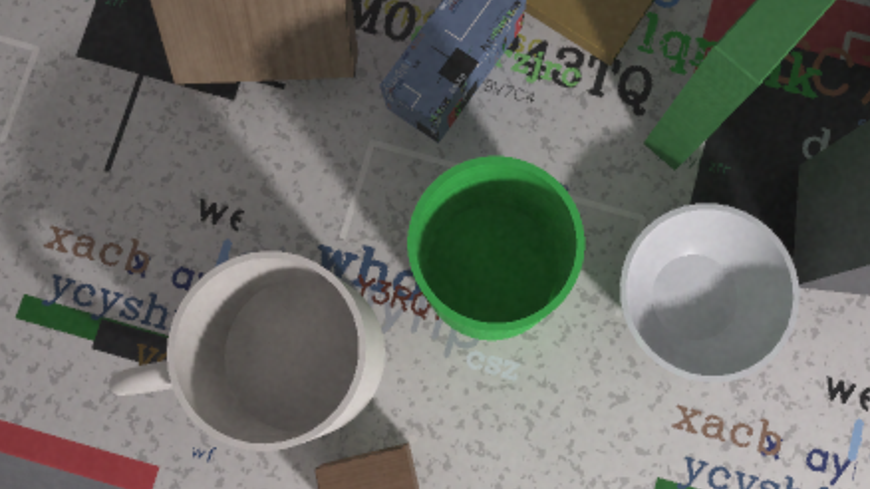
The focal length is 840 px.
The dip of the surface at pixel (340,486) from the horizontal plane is 0 degrees.
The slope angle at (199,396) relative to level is 90 degrees.
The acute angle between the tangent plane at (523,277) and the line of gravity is 90 degrees.
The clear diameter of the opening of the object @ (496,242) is 6.5 centimetres.
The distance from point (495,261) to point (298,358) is 11.0 centimetres.
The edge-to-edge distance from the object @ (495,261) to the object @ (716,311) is 2.6 centimetres.
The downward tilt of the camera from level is 81 degrees.
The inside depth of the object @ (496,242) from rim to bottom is 8.5 centimetres.
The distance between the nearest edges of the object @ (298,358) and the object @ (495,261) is 2.7 centimetres.
